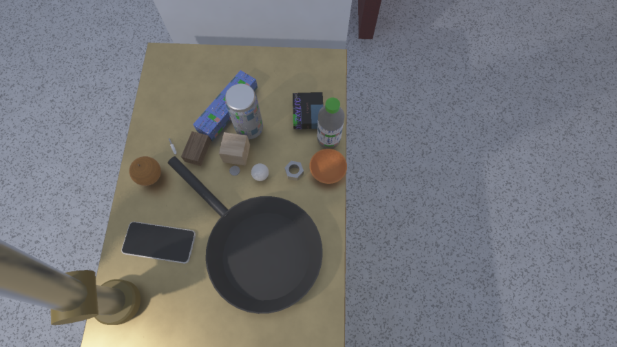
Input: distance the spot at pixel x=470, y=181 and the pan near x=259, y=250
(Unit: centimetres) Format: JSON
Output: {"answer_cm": 103.7}
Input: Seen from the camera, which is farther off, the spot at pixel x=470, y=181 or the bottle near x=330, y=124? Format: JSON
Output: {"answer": "spot at pixel x=470, y=181"}
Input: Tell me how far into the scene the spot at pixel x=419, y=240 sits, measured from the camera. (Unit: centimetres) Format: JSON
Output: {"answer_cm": 148.4}
